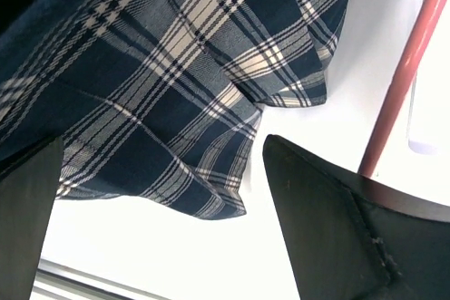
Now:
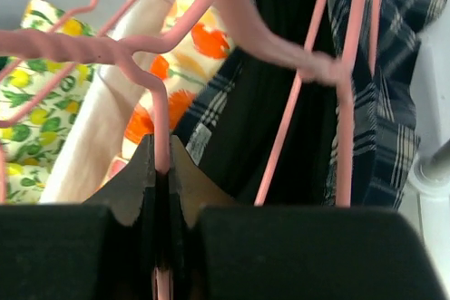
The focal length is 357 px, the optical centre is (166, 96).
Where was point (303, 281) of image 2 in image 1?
on the gripper
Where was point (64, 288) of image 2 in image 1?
on the gripper
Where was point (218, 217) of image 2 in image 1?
on the gripper
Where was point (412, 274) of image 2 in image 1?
on the gripper
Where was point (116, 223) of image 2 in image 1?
on the gripper
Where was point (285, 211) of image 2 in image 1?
on the gripper
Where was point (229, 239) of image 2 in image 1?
on the gripper
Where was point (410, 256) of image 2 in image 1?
on the gripper
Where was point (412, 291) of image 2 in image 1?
on the gripper
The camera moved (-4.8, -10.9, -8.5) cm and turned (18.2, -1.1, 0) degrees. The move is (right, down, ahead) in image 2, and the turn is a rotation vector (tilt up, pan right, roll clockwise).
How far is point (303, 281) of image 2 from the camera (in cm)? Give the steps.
Same point in image 1: it moves with the camera, so can't triangulate
Estimated depth ≈ 3.0 cm
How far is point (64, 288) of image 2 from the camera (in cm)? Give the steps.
Same point in image 1: it moves with the camera, so can't triangulate
Estimated depth ≈ 2.9 cm
